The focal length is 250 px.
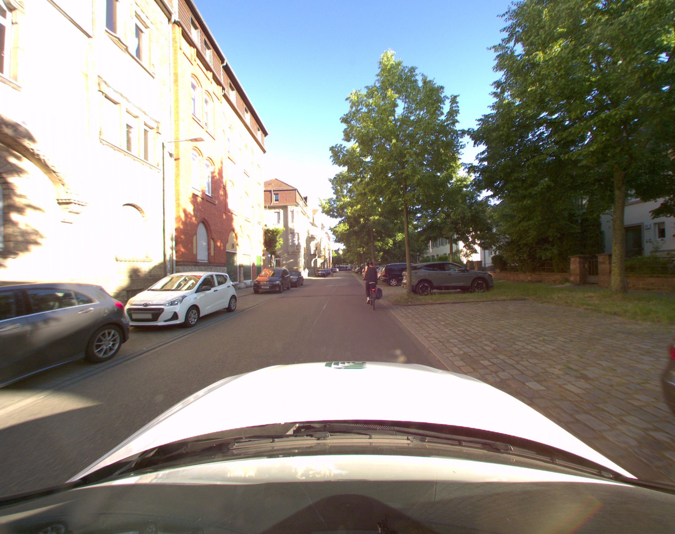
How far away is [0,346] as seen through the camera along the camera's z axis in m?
3.06

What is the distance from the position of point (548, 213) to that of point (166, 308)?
12.6 meters

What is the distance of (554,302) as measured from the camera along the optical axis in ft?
27.3

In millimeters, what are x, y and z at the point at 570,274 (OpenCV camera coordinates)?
(12276, 476, 13553)

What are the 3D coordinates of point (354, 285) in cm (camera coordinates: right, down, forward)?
(105, 171, 2201)

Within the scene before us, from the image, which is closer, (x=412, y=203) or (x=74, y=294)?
(x=74, y=294)

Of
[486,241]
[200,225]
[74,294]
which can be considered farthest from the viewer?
[486,241]

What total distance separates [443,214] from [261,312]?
15422 mm

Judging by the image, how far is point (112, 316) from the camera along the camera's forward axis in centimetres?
461

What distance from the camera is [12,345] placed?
315cm

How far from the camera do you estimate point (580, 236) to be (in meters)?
13.7

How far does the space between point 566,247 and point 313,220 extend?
173 feet

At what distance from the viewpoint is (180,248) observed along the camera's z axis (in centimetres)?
1190

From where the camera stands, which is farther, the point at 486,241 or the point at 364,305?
the point at 486,241

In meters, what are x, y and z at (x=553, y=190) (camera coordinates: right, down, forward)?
(8.19, -2.87, 9.79)

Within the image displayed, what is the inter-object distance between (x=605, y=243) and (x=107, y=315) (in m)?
23.3

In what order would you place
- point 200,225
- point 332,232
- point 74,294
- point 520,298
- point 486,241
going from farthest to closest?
point 332,232 → point 486,241 → point 200,225 → point 520,298 → point 74,294

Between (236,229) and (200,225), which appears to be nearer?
(200,225)

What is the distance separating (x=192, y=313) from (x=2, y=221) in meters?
4.72

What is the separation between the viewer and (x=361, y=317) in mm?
7470

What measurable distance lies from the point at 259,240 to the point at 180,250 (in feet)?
38.2

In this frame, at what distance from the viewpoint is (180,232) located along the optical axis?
1189 cm

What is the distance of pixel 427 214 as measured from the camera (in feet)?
68.3
